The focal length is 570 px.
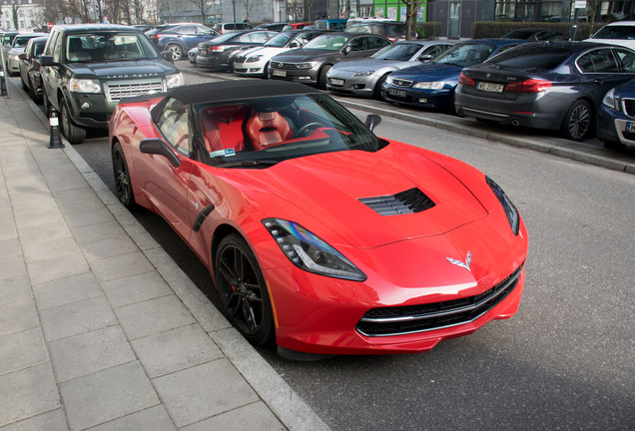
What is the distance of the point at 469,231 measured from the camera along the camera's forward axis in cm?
331

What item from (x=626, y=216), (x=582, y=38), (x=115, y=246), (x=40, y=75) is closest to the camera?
(x=115, y=246)

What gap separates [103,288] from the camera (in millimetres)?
4113

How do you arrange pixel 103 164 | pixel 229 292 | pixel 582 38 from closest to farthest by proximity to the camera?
pixel 229 292 → pixel 103 164 → pixel 582 38

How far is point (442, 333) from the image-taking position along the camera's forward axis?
302cm

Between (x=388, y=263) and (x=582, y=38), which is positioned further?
(x=582, y=38)

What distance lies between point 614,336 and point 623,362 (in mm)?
308

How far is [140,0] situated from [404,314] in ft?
205

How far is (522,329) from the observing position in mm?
3652

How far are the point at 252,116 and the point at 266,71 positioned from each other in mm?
15177

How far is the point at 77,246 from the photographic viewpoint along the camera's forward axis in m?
4.90

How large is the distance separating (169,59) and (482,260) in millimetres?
8941

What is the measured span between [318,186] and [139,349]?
4.74 ft

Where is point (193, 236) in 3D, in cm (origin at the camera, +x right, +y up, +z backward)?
(-88, -15, -405)

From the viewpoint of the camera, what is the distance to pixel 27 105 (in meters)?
14.1

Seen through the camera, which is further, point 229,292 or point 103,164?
point 103,164

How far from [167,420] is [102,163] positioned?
6.44 meters

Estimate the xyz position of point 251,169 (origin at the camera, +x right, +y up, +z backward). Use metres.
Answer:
(-0.45, 0.31, -3.85)

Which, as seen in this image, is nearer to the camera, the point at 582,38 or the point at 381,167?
the point at 381,167

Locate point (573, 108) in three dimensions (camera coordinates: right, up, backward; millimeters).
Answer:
(4191, 1756, -9320)

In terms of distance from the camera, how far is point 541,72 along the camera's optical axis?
932 centimetres

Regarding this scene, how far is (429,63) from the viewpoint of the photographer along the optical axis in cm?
1330

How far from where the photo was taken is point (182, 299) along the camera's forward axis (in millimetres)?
3873
